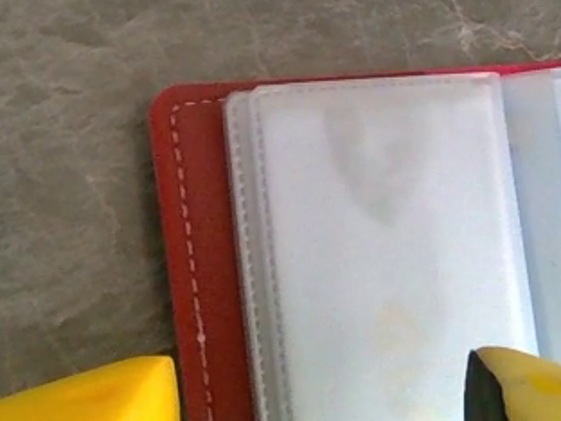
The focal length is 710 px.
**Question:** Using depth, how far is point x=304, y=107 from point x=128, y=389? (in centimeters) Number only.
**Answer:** 5.5

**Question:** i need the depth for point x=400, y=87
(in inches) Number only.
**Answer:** 5.0

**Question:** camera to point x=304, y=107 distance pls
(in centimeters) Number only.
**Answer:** 11.8

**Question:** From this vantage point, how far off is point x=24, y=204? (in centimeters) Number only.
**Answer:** 11.0

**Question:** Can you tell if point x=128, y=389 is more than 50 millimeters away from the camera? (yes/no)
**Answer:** Yes.

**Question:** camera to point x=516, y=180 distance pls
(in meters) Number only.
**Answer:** 0.143

